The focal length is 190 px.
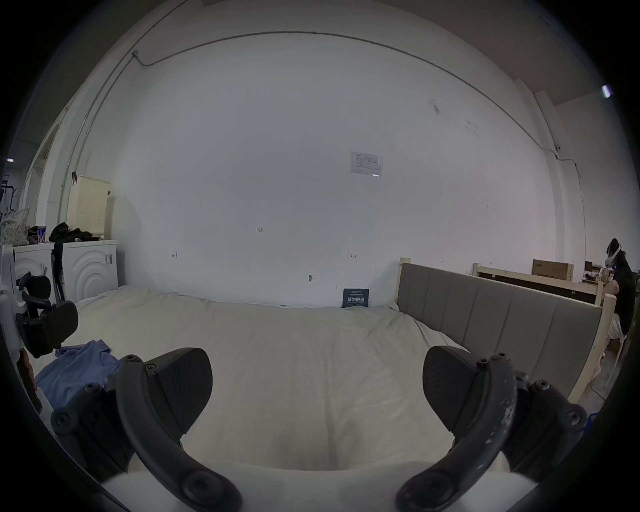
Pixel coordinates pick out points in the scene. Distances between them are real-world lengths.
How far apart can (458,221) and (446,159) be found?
54.5cm

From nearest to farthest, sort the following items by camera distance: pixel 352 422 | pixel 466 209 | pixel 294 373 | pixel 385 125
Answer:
1. pixel 352 422
2. pixel 294 373
3. pixel 385 125
4. pixel 466 209

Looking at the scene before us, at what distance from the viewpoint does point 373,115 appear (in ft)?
3.809

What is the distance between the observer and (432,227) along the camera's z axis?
1262 millimetres

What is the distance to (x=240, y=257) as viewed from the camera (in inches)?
45.20

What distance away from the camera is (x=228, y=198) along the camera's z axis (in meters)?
1.115

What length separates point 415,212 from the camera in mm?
1241

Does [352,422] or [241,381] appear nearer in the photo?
[352,422]

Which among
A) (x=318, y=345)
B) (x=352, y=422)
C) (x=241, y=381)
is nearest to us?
(x=352, y=422)

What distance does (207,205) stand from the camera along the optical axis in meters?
1.103

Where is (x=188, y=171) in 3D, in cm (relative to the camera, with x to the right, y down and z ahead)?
(-95.1, -61.6, 106.5)

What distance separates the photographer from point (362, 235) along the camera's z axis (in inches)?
47.79

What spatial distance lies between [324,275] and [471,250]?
1.311 meters

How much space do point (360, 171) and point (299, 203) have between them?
1.543 ft

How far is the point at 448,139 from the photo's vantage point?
1.234m

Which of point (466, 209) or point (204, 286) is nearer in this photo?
point (204, 286)

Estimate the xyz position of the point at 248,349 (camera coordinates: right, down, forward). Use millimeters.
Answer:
(-256, 332, 591)

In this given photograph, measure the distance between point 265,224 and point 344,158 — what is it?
0.688 meters

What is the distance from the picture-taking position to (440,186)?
124.9 centimetres

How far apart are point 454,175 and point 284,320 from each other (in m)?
1.705

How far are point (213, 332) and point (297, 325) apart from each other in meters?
0.382

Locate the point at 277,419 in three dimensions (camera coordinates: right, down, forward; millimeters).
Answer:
(-96, 367, 315)

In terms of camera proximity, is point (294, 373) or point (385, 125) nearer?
point (294, 373)
